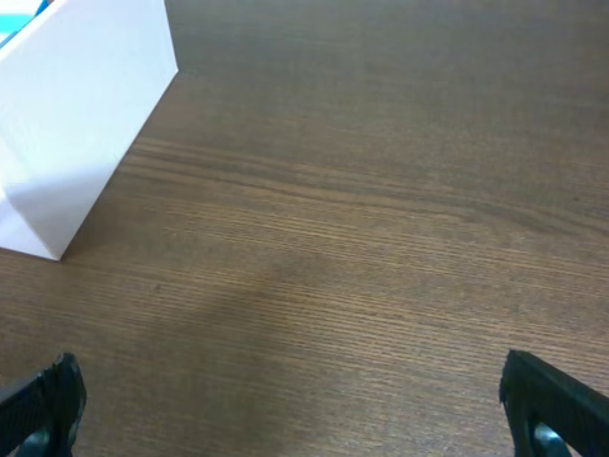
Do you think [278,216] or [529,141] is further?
[529,141]

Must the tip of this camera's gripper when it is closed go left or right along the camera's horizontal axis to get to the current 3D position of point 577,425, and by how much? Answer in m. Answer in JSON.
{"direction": "right", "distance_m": 0.052}

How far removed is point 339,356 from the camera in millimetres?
204

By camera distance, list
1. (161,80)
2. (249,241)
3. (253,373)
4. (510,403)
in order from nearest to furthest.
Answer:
(510,403)
(253,373)
(249,241)
(161,80)

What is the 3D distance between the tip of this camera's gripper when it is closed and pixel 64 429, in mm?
48

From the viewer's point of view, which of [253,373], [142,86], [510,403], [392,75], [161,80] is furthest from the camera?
[392,75]

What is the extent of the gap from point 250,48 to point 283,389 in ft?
0.933

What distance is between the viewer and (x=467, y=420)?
19.2cm

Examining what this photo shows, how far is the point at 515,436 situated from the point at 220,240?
0.178 m

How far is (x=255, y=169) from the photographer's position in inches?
10.72

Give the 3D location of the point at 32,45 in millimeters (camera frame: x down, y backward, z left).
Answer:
(-79, -169, 118)

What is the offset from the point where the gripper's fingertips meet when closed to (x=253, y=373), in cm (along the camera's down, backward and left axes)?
(3.5, -10.1, 1.9)

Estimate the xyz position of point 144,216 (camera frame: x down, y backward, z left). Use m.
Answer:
(-0.007, -0.243, 0.097)

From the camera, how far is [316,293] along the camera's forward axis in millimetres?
223

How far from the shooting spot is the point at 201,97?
311 millimetres

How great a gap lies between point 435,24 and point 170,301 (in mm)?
357

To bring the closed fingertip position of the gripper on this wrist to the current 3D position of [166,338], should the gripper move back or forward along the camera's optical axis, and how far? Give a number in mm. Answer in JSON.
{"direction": "forward", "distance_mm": 107}

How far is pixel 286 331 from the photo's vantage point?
0.685 feet

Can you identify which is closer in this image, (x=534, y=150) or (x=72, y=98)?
(x=72, y=98)

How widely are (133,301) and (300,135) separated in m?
0.159

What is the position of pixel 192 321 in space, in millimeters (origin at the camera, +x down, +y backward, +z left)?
(48, -208, 58)

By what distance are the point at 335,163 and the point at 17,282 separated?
20.2cm

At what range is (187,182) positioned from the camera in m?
0.261

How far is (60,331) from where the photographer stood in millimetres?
199

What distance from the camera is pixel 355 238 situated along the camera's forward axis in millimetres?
246

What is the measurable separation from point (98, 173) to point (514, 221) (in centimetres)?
25.8

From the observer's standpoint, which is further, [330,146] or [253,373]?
[330,146]
